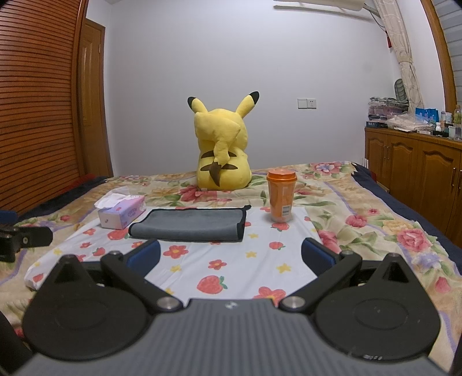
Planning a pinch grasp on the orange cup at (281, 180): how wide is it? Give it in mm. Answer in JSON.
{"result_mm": 64}

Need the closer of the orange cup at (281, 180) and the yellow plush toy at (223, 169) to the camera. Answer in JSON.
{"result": "orange cup"}

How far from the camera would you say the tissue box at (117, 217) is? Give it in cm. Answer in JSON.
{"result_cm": 54.3}

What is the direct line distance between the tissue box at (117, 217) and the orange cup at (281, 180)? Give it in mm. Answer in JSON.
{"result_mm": 460}

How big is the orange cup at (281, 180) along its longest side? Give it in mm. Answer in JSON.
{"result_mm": 141}

